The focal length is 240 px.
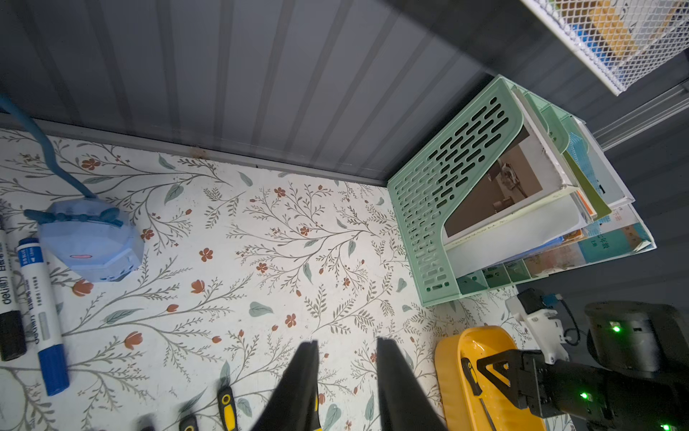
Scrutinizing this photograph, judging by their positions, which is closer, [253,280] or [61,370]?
[61,370]

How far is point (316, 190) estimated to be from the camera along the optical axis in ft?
1.47

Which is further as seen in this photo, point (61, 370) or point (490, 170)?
point (490, 170)

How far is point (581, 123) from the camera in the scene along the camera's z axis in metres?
0.47

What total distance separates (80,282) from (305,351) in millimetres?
313

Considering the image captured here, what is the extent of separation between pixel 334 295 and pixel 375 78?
0.31m

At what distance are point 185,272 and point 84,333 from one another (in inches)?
3.79

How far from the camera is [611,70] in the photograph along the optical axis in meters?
0.22

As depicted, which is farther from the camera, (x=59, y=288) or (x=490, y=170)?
(x=490, y=170)

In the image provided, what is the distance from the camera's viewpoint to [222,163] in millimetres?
382

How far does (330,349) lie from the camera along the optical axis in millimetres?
342

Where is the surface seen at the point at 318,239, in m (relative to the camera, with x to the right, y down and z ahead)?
(-0.042, 0.038, 0.408)

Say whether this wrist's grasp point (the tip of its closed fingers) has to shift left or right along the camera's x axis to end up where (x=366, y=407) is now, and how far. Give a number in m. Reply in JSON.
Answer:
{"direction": "right", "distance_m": 0.031}

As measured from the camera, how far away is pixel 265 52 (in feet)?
0.94

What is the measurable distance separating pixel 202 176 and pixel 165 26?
0.564 ft

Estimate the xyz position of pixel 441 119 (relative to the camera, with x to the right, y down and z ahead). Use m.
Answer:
(0.175, -0.160, 0.433)

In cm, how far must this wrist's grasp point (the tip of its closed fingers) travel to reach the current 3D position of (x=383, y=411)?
2.6

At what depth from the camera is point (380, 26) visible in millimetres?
282

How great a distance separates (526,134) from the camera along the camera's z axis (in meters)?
0.31

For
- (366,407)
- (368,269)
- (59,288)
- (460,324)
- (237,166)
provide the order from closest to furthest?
(59,288) < (366,407) < (237,166) < (368,269) < (460,324)

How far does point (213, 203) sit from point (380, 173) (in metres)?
0.34

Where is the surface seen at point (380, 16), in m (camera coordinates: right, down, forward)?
(0.041, -0.210, 0.272)

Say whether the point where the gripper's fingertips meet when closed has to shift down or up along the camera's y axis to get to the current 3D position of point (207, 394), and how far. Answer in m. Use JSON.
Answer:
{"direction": "down", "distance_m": 0.133}

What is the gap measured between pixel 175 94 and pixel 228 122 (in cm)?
7.1

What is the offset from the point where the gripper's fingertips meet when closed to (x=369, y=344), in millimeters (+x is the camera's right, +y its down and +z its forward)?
(39, 136, 277)

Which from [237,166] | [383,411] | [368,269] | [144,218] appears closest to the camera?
[383,411]

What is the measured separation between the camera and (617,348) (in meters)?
0.24
